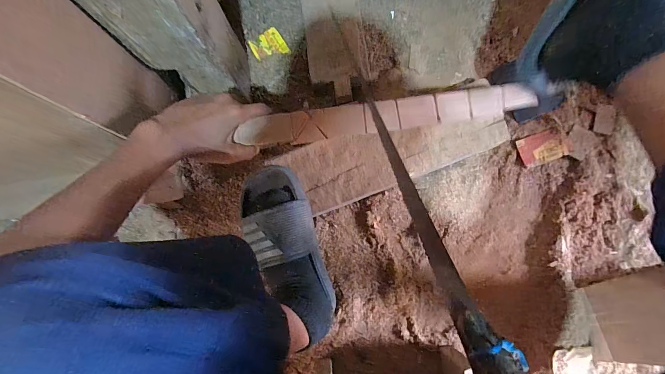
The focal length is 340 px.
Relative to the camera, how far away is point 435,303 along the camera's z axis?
22.60 inches

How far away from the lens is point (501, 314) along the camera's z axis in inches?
22.30

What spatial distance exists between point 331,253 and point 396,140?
0.217m

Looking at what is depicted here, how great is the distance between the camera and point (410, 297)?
1.846ft

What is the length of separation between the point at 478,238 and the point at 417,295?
146mm

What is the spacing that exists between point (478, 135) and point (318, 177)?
27.4 cm

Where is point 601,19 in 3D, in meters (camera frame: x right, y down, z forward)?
(0.292, -0.182, 0.365)

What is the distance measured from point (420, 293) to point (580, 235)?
0.289 meters

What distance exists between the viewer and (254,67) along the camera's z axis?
2.019 feet

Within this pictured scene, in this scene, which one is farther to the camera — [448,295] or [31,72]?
[448,295]

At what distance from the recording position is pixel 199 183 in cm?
57.8

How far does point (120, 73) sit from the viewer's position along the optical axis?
0.424 meters

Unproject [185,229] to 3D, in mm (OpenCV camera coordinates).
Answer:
(-255, 74, 585)

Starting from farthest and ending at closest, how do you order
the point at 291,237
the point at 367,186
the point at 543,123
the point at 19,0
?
1. the point at 543,123
2. the point at 367,186
3. the point at 291,237
4. the point at 19,0

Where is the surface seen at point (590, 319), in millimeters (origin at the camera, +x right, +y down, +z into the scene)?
(388, 200, 507)

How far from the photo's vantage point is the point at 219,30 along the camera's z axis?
19.08 inches

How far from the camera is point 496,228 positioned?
585mm

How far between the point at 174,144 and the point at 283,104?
0.948ft

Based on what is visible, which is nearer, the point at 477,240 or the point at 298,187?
the point at 298,187

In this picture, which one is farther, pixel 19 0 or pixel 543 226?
pixel 543 226

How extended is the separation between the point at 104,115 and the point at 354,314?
0.453 m

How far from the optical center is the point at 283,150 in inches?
22.26

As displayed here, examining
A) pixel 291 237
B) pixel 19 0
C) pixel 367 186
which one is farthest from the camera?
pixel 367 186
